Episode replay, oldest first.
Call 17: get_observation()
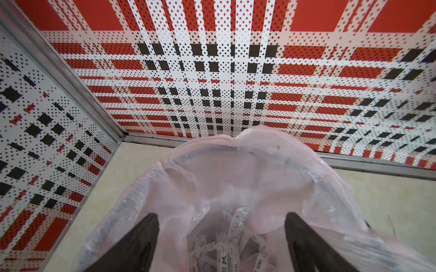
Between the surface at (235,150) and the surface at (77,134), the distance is 49 cm.
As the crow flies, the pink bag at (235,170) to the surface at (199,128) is 33 cm.
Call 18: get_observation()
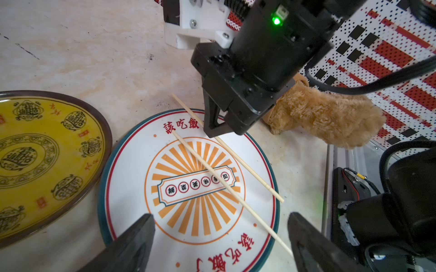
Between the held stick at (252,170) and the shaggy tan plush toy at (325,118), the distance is 12 cm.
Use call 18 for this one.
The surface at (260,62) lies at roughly 11 cm from the camera.
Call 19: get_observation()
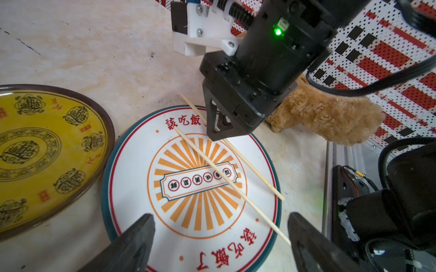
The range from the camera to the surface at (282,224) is 20 cm.
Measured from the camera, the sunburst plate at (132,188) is 15 cm away.
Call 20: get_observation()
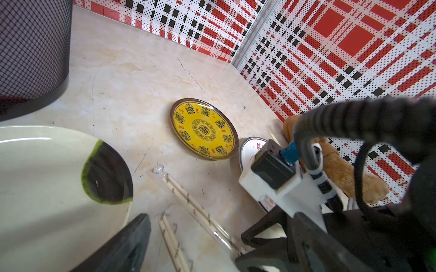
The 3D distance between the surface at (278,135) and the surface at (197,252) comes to 42 cm.
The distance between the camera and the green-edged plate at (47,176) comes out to 14 cm.
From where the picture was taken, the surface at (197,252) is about 17 cm away.
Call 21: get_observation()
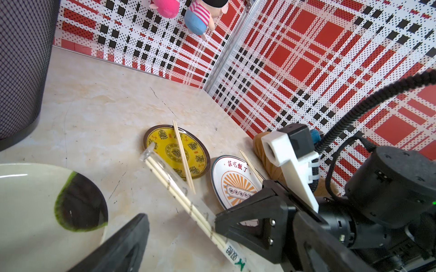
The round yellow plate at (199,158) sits 37 cm from the camera.
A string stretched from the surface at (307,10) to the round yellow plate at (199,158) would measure 70 cm.
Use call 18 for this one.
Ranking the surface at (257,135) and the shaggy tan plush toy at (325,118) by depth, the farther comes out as the surface at (257,135).
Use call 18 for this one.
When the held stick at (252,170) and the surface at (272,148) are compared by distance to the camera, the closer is the held stick at (252,170).
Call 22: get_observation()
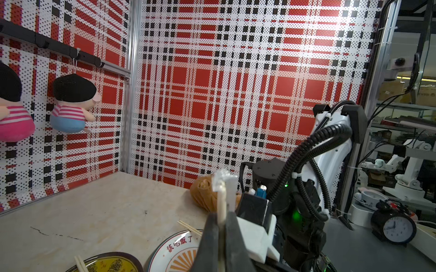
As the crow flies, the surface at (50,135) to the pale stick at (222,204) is 71 cm.
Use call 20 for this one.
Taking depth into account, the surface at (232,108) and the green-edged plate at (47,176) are 38 cm apart.
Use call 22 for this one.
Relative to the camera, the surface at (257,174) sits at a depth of 24 cm.
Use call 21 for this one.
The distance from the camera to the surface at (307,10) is 62 cm.
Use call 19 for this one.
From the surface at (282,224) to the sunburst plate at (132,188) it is 18 cm.
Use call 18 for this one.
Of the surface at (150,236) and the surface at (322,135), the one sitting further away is the surface at (322,135).
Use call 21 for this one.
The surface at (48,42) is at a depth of 17 cm.
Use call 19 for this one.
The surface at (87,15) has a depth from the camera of 30 cm.
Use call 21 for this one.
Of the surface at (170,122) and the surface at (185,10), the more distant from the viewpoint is the surface at (185,10).
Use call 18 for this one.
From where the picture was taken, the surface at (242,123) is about 11 cm away.
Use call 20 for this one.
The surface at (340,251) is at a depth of 6 cm.
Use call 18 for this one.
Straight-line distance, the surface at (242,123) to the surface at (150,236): 9 cm.
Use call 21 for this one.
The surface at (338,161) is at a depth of 59 cm.
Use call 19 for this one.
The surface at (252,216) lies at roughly 18 cm from the camera.
